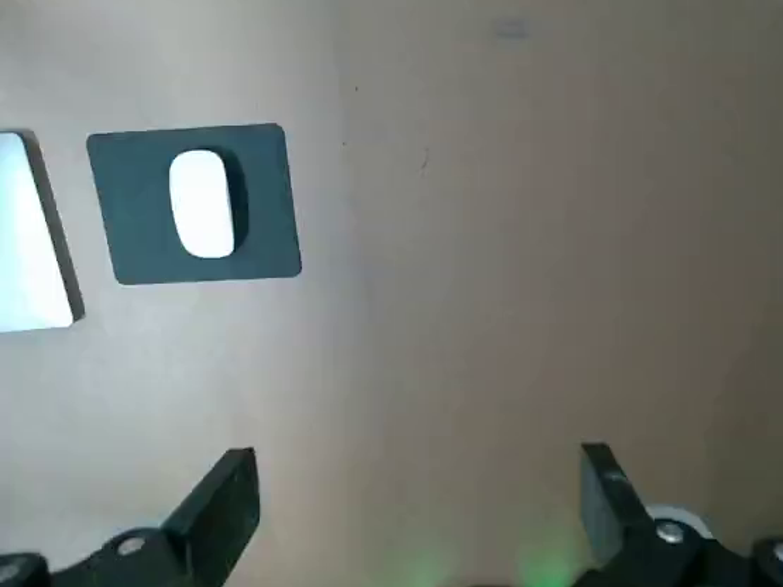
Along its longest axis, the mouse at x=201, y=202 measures 11.3 centimeters.
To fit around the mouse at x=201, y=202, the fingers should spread 6.1 centimeters.
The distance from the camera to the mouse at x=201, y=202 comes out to 56.4 centimeters.
